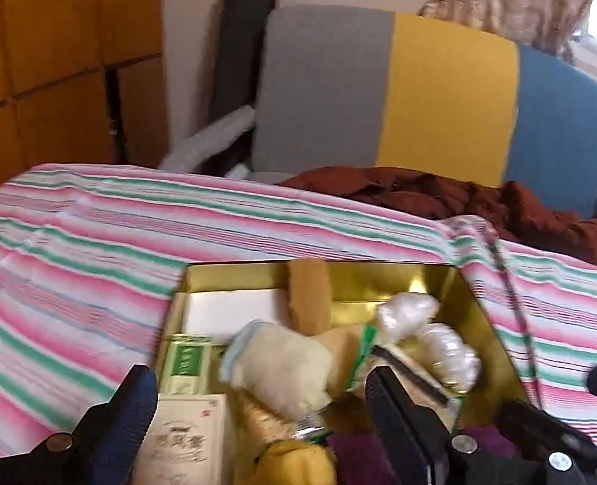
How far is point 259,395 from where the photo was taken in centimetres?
22.5

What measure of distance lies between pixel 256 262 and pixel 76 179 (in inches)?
18.98

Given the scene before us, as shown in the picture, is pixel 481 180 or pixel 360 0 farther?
pixel 360 0

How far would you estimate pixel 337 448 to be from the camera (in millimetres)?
217

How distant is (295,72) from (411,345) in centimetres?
90.5

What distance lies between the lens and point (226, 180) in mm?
594

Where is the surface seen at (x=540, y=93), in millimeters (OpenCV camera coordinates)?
(710, -443, 816)

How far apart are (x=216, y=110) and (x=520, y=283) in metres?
1.067

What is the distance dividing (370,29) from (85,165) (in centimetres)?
83.1

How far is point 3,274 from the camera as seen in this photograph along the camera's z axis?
358mm

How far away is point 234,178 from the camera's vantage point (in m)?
1.101

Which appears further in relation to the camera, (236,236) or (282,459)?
(236,236)

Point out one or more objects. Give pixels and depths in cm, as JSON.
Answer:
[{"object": "cream sock", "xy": [287, 373], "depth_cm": 22.0}, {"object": "green box", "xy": [186, 361], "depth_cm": 25.1}, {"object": "white carton", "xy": [181, 467], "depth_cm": 16.5}]

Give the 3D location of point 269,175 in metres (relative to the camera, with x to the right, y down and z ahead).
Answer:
(-0.085, -0.206, 1.091)

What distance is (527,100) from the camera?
0.831 m

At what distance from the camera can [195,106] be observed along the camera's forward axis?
4.618ft

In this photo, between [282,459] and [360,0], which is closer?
[282,459]

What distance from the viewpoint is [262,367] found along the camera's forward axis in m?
0.227
